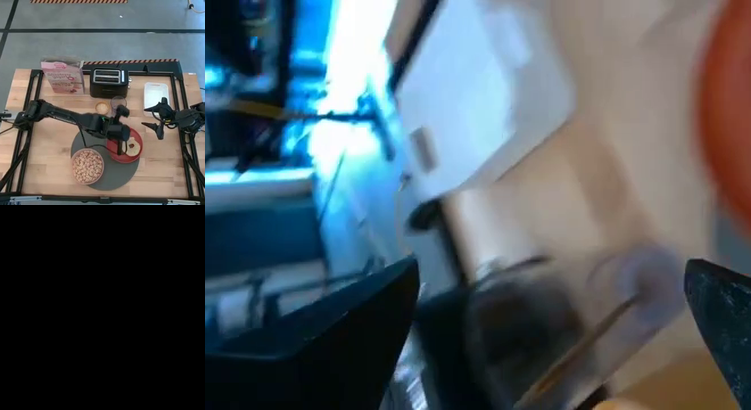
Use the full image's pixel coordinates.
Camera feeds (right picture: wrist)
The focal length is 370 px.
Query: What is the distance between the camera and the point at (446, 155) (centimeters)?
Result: 41.6 cm
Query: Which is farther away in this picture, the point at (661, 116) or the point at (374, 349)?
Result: the point at (661, 116)
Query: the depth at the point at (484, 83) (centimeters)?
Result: 34.2 cm
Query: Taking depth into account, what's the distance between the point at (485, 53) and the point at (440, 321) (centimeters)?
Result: 22.8 cm
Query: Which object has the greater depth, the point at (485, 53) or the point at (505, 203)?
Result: the point at (505, 203)
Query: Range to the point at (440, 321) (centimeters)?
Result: 30.2 cm
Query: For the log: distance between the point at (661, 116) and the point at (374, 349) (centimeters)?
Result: 25.2 cm
